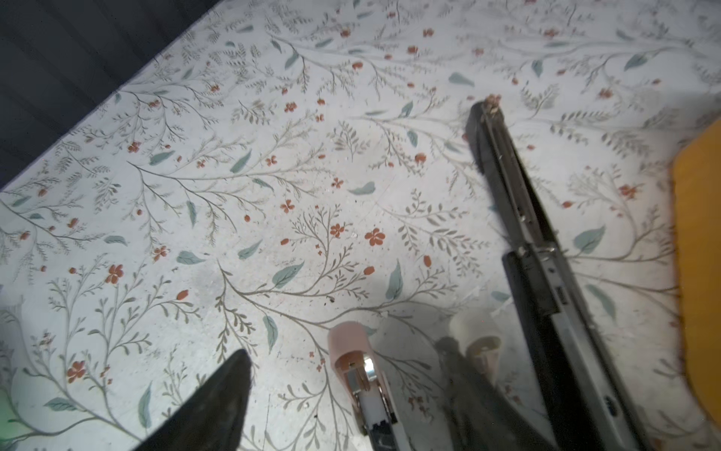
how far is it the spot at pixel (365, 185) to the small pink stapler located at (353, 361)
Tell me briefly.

~15.8 centimeters

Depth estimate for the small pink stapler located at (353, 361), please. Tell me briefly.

Estimated at 13.1 centimeters.

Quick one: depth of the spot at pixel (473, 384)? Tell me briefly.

Somewhere near 7.2 centimeters.

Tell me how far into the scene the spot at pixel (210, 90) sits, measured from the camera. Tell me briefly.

Around 35.6 centimeters.

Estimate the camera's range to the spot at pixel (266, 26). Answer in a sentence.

It's about 41.1 centimeters away.

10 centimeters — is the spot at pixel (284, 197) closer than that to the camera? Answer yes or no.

No

